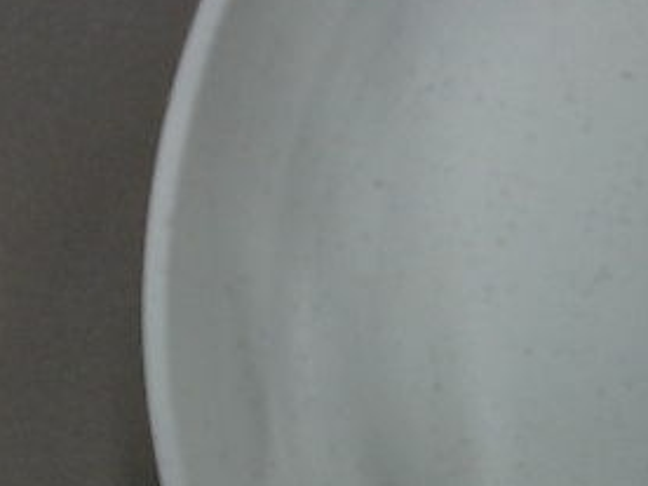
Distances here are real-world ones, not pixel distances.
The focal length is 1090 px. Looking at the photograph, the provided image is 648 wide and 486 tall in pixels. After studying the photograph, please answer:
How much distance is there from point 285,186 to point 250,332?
2.0 cm

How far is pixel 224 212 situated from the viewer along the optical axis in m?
0.15

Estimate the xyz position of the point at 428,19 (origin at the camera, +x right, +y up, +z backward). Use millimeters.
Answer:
(14, 30, -152)

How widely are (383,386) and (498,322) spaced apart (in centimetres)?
1.9

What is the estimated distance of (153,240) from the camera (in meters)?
0.15

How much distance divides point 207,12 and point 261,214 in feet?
0.09

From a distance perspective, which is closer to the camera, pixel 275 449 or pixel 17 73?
pixel 275 449

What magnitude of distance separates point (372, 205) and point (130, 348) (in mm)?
42

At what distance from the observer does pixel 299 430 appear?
14.5cm

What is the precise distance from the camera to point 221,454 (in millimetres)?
141

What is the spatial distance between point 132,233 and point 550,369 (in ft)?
0.21

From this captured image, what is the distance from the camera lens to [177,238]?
0.15 metres

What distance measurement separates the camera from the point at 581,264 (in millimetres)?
158

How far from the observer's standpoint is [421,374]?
15.3 cm

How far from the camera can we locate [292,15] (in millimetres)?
147

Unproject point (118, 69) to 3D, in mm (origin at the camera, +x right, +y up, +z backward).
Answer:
(-30, 26, -164)

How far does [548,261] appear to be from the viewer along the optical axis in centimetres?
15.8

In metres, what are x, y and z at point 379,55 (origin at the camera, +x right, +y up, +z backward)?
(0.007, 0.025, -0.150)

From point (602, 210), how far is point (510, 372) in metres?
0.03
